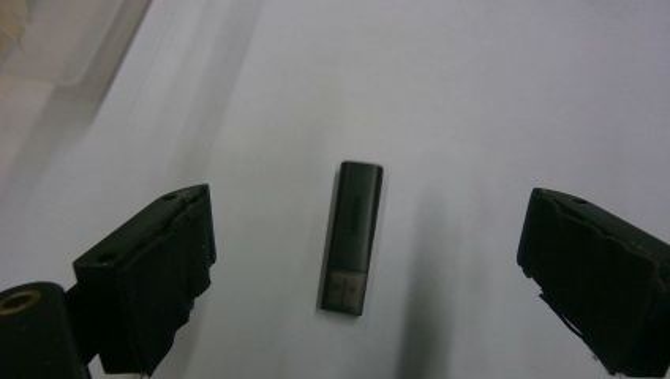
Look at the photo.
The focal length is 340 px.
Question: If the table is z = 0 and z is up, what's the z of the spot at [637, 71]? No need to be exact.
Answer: It's 0 centimeters up.

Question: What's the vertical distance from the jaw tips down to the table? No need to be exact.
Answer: The drop is 3 centimeters.

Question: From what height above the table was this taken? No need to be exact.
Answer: It's 14 centimeters up.

